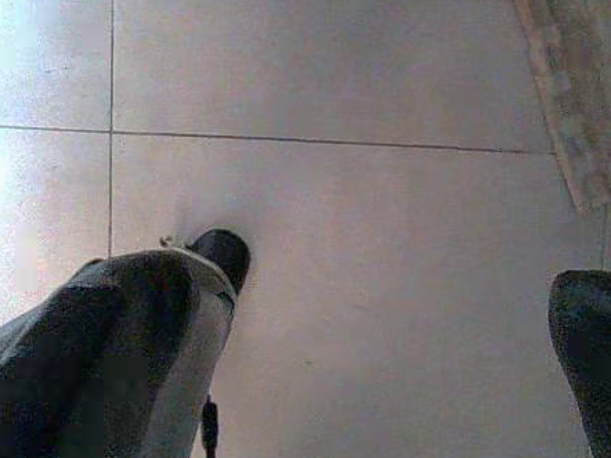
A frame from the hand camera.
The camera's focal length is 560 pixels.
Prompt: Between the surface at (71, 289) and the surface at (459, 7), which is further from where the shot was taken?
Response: the surface at (459, 7)

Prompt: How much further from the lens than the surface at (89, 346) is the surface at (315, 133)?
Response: roughly 548 mm

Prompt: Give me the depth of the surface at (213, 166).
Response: roughly 610 mm

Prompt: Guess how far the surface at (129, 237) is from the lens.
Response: roughly 611 mm

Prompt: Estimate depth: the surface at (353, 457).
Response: roughly 651 mm

